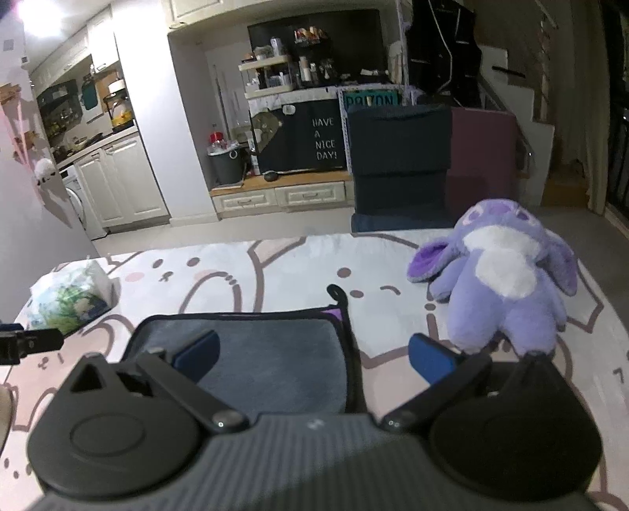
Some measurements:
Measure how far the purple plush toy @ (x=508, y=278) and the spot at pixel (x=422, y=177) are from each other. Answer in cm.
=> About 85.2 centimetres apart.
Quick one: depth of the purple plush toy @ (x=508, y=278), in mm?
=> About 267 millimetres from the camera.
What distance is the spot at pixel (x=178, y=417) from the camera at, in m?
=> 0.053 metres from the camera.
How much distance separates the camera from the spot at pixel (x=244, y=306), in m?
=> Estimated at 0.387 metres.
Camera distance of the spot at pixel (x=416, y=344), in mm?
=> About 125 millimetres from the camera.
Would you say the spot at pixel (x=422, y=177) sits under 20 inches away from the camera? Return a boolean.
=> False
